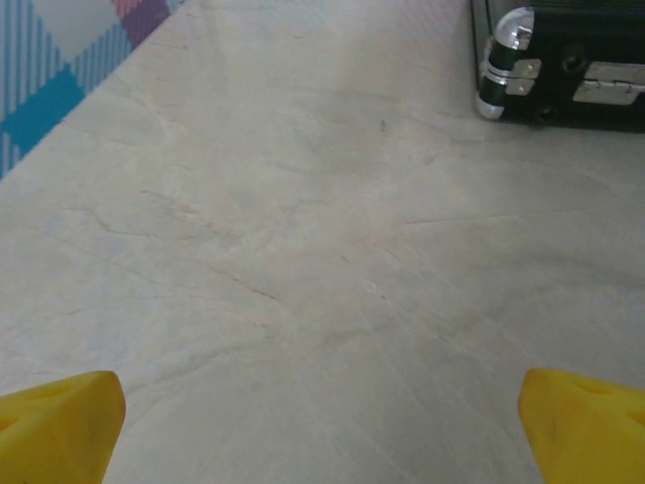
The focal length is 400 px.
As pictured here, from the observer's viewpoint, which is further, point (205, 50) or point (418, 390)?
point (205, 50)

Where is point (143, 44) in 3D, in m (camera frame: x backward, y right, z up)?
(-0.341, -0.151, 0.173)

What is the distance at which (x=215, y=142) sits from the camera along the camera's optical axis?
0.842ft

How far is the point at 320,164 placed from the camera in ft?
0.79

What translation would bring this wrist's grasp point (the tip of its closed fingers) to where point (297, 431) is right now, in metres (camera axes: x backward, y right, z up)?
(-0.059, -0.008, -0.037)

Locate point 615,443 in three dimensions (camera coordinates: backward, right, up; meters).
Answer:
(-0.065, 0.050, -0.033)

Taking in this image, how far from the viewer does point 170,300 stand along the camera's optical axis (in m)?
0.19

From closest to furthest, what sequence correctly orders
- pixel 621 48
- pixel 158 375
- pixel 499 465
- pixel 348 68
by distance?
pixel 499 465, pixel 158 375, pixel 621 48, pixel 348 68

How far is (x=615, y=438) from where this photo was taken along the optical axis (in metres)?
0.07

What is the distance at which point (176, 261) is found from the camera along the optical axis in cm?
20.2

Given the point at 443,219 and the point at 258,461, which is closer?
the point at 258,461

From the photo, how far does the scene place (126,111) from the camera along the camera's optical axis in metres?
0.28

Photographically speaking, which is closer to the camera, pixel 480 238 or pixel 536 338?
pixel 536 338

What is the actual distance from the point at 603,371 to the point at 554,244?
0.06 metres

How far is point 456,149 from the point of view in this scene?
242 mm

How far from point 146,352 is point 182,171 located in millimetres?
114

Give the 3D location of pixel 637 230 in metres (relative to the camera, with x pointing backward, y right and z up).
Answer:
(-0.201, 0.164, 0.007)

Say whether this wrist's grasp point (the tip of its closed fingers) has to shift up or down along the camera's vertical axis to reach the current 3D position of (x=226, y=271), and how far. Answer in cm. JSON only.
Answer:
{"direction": "up", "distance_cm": 2.1}

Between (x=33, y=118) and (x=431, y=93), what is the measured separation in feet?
1.03

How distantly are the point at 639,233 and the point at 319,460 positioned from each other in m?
0.19

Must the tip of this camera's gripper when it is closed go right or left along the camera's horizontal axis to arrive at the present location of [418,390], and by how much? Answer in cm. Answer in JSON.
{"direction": "right", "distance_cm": 4.0}

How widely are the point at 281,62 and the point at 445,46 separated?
13.2 centimetres

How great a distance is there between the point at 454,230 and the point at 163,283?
0.15 metres

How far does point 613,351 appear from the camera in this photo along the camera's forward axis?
164 mm

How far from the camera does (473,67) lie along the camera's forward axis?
0.30 meters

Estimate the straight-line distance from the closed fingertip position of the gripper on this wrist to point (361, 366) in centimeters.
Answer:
7.7

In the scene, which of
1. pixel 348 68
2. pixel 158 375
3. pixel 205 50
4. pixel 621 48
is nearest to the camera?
pixel 158 375
